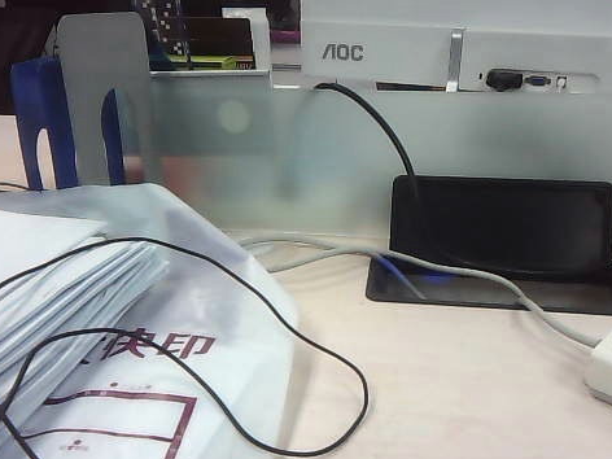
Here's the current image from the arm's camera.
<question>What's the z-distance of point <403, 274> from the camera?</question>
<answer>579 mm</answer>
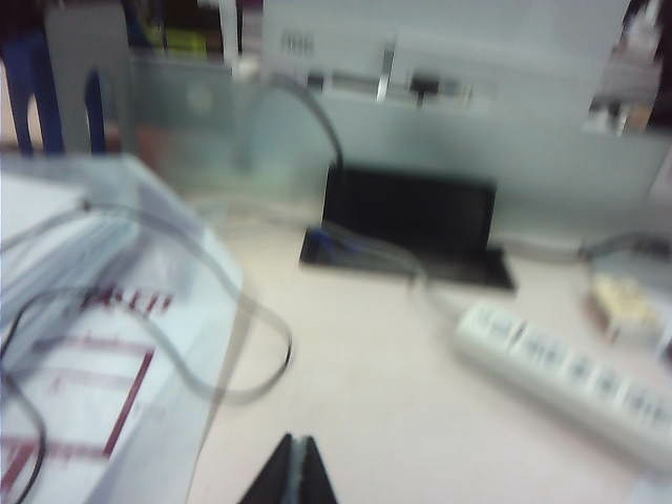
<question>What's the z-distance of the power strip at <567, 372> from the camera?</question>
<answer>405 mm</answer>
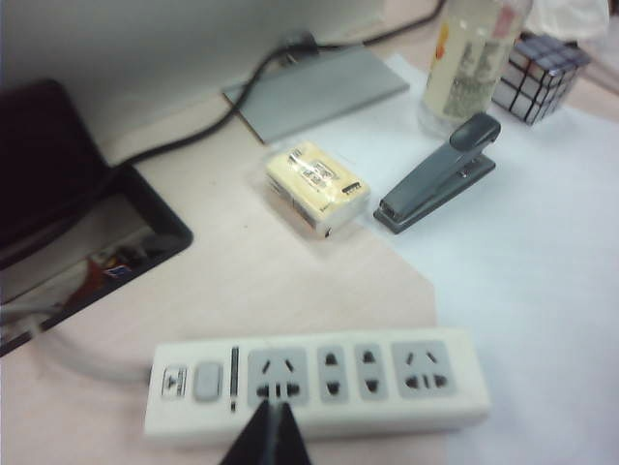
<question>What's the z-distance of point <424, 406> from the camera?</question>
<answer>252 mm</answer>
